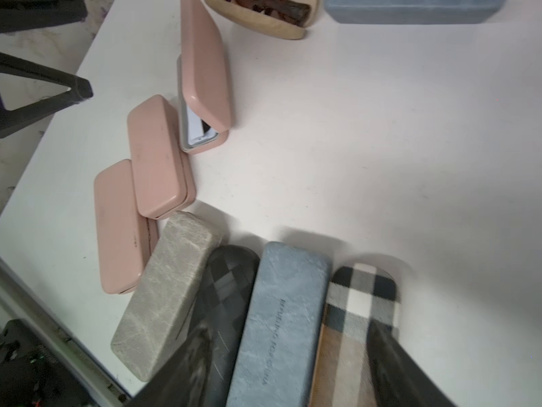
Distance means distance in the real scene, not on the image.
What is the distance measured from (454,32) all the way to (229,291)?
1.174 feet

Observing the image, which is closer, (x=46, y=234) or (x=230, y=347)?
(x=230, y=347)

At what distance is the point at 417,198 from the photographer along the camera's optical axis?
0.718 feet

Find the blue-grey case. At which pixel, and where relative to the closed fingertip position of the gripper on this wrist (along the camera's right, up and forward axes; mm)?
[285, 299], offset (8, -31, 113)

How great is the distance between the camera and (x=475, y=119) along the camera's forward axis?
0.217 metres

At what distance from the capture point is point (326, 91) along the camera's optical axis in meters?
0.278

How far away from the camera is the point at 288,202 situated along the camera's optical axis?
0.859 ft

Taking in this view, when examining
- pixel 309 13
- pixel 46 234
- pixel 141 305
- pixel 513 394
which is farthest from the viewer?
pixel 46 234

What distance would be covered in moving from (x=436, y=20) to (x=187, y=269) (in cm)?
34.9

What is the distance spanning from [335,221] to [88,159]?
1.388 feet

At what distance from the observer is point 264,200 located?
0.896ft

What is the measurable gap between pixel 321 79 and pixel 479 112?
0.170 m

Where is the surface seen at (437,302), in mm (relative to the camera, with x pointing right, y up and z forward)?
(150, -82, 196)

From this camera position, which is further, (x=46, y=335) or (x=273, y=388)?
(x=46, y=335)

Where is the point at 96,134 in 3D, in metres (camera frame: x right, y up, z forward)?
(-0.303, 0.112, 0.413)

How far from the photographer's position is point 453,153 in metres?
0.217

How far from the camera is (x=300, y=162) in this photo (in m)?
0.267

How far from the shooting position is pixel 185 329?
257mm
